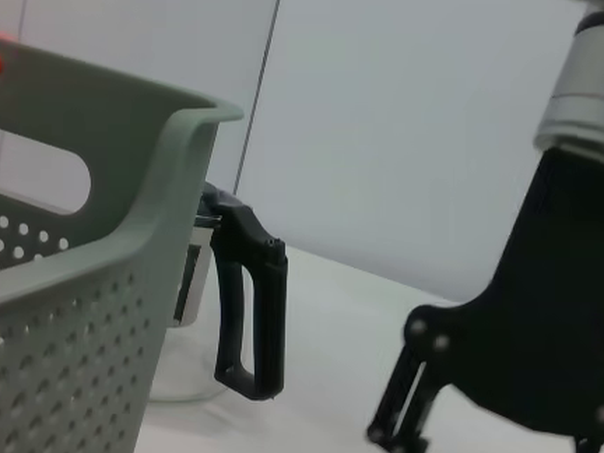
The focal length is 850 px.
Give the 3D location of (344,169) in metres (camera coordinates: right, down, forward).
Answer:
(0.044, -0.058, 0.873)

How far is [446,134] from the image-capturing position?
83.4 centimetres

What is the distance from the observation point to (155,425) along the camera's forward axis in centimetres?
46.5

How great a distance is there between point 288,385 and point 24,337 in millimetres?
361

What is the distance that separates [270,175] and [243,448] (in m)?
0.471

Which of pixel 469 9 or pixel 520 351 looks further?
pixel 469 9

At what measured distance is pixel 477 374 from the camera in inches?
11.09

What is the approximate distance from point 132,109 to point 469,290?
1.905 feet

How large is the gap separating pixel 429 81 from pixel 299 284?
240 mm

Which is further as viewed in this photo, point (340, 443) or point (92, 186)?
point (340, 443)

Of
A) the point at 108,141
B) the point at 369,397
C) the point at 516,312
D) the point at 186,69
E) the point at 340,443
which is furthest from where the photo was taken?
the point at 186,69

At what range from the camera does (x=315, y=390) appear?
21.90 inches

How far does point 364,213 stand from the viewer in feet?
2.865

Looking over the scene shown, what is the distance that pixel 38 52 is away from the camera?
342 millimetres

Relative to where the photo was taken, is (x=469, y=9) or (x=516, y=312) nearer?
(x=516, y=312)

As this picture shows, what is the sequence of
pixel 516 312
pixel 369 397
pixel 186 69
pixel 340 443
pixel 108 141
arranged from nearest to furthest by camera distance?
pixel 516 312, pixel 108 141, pixel 340 443, pixel 369 397, pixel 186 69

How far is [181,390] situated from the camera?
501 mm

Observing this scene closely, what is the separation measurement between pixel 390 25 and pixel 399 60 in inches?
1.39

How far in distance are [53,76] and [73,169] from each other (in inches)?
12.21

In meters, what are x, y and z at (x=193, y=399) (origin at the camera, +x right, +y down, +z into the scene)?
(-0.062, 0.100, 0.499)

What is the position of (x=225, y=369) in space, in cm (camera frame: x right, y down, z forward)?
(-4.3, 8.1, 48.8)

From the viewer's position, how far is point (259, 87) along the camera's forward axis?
0.884 metres

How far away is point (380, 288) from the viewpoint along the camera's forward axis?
824 mm
